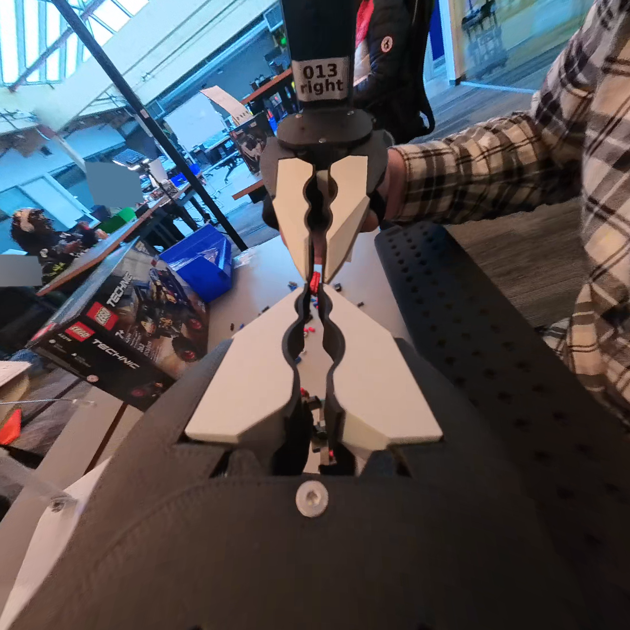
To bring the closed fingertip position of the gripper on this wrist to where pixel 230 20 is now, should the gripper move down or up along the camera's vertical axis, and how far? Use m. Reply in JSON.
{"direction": "up", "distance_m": 4.806}

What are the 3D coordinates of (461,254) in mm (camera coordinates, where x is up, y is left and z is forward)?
(76, -182, 328)

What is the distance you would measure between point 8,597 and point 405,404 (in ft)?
1.803

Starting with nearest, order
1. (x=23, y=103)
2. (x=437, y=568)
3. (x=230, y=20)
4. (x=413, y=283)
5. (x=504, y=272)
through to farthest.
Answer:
(x=437, y=568), (x=413, y=283), (x=504, y=272), (x=230, y=20), (x=23, y=103)

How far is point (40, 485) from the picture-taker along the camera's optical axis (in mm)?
326

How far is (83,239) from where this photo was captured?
2464 mm

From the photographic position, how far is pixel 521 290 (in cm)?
108.7

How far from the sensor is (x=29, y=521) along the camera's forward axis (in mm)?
385

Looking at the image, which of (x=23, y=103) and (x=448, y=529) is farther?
(x=23, y=103)

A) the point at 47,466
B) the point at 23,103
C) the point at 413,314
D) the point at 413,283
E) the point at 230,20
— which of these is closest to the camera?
the point at 413,314

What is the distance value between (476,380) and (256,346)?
0.208 metres

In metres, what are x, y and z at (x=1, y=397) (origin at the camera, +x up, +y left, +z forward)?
(-0.092, 0.347, 0.293)

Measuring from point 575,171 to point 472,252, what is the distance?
1189 mm

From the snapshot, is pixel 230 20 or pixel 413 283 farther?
pixel 230 20

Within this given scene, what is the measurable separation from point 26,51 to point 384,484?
7.523 metres

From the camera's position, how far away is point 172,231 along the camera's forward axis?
3170 mm

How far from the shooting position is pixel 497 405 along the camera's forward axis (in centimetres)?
20.3

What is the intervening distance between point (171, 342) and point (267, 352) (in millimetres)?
369

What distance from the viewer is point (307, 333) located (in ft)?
1.272

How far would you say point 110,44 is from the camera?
4.395m

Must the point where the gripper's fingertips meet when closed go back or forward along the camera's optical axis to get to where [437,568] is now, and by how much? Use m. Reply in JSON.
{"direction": "back", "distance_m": 0.111}

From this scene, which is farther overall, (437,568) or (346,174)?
(346,174)

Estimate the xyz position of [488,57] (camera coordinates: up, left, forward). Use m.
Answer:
(2.994, -2.016, 3.078)

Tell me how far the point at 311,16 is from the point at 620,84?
8.17 inches

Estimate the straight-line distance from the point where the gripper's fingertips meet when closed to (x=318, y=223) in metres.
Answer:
0.090

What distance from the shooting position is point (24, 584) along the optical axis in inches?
12.09

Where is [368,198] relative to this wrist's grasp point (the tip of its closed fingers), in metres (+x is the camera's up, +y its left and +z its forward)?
(0.058, -0.033, 0.014)
